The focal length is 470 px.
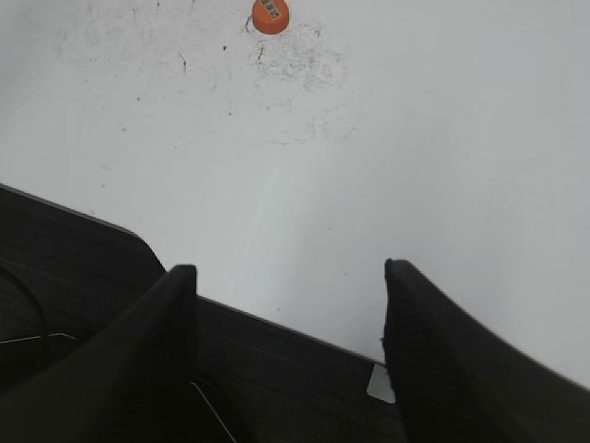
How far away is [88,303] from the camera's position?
1022 millimetres

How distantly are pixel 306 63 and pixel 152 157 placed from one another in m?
0.138

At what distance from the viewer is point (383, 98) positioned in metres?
0.353

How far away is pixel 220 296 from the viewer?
304 millimetres

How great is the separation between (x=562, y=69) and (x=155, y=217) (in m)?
0.328

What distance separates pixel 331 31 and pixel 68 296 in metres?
0.892

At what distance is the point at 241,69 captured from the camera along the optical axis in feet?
1.177

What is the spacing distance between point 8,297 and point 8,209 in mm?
207

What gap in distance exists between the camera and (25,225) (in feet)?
3.549

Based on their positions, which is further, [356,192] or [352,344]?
[356,192]

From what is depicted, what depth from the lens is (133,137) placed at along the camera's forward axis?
1.107 ft

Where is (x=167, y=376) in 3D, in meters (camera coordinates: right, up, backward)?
(-0.025, -0.031, -0.095)

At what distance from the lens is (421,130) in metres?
0.345

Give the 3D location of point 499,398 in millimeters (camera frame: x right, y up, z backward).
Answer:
(28, -24, -66)

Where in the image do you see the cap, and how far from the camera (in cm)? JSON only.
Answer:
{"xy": [271, 12], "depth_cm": 36.1}

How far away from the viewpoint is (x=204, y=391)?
97.2 cm

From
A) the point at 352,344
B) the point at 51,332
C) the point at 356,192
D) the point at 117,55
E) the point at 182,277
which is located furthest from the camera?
the point at 51,332

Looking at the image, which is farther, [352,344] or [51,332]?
[51,332]
